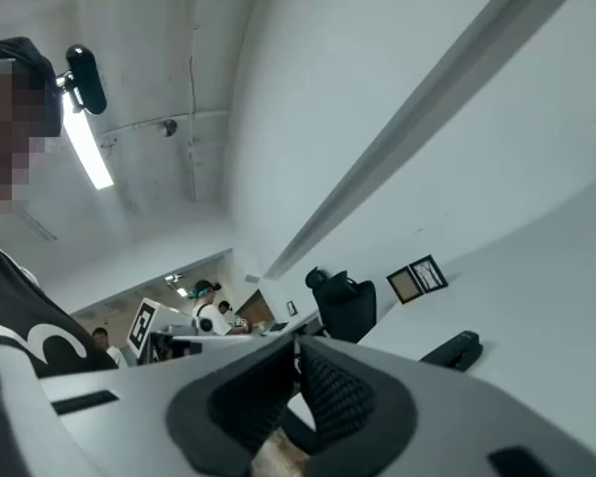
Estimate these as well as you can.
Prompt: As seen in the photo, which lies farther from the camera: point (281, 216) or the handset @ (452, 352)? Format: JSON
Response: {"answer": "point (281, 216)"}

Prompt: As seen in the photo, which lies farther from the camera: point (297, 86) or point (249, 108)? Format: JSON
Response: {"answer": "point (249, 108)"}

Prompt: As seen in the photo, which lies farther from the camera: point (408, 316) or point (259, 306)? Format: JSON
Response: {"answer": "point (259, 306)"}

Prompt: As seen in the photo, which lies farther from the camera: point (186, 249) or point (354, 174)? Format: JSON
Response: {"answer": "point (186, 249)"}

